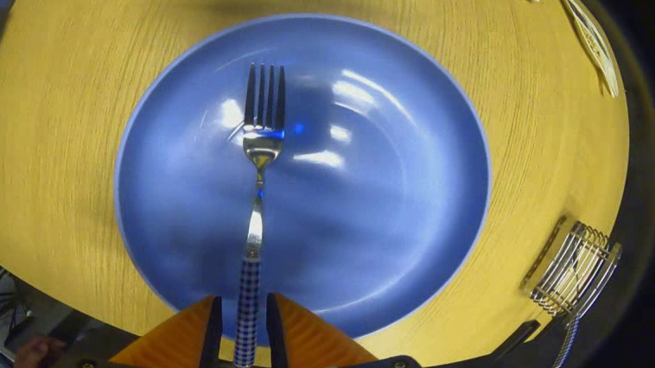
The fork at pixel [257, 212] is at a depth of 14.3 centimeters.
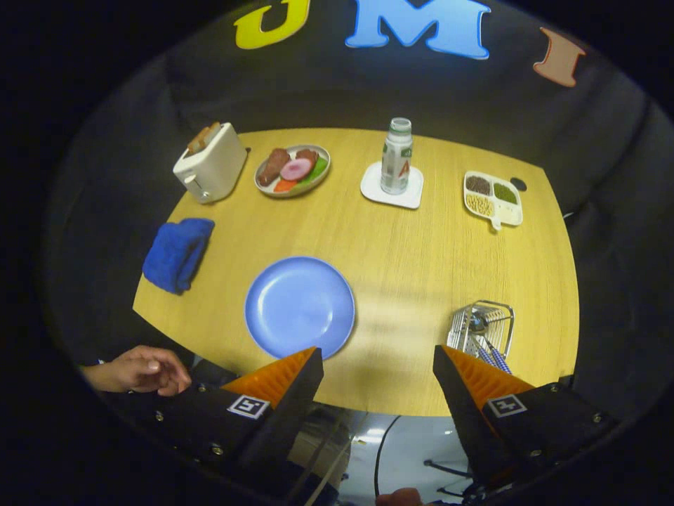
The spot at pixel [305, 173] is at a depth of 51.9 centimeters.
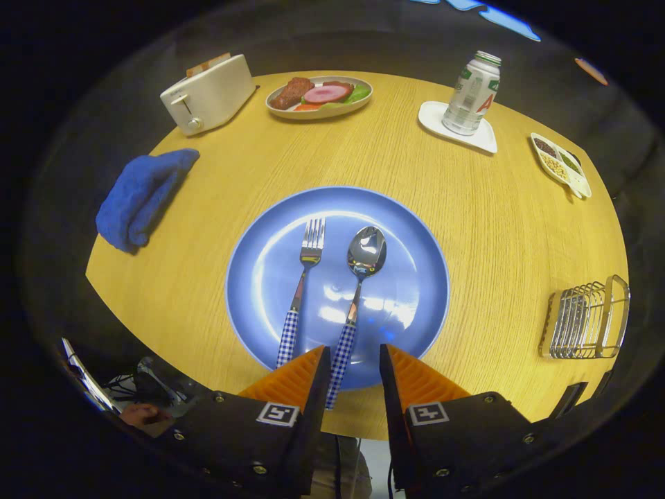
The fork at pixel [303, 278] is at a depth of 20.7 centimeters.
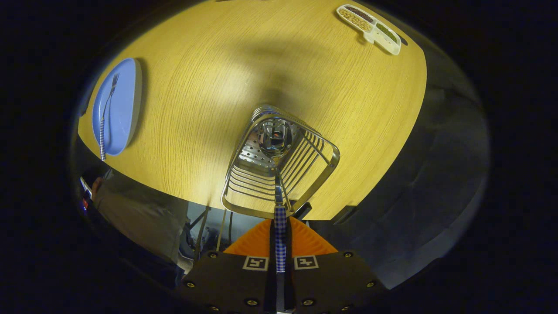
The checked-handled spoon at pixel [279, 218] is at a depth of 12.3 centimeters.
